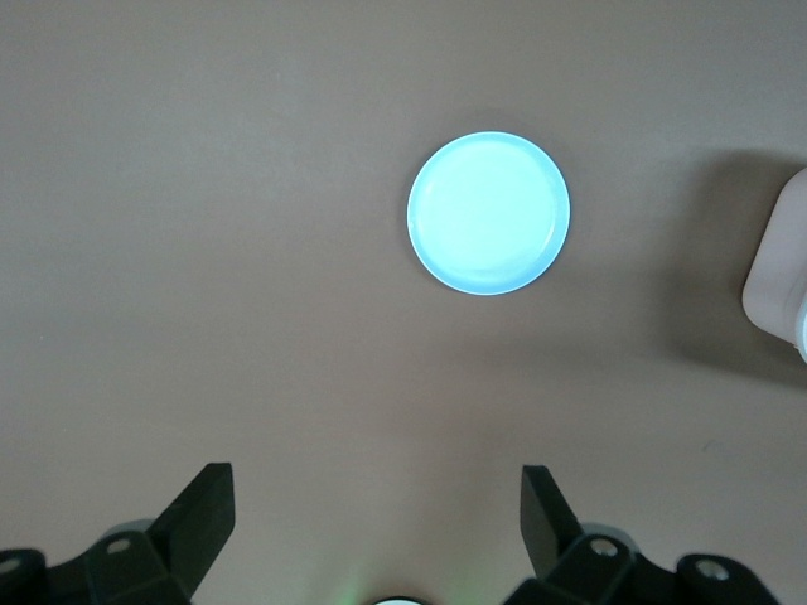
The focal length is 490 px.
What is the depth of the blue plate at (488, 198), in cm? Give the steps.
Real size ≈ 18.4 cm
Edges: (488, 132), (488, 294)
Size in pixels = 294 − 132 = 162 px
Depth = focal length × real size ÷ size in pixels = 490 × 18.4 ÷ 162 = 55.7 cm
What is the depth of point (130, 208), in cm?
60.2
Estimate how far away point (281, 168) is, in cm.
58.2
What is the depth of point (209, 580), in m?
0.709
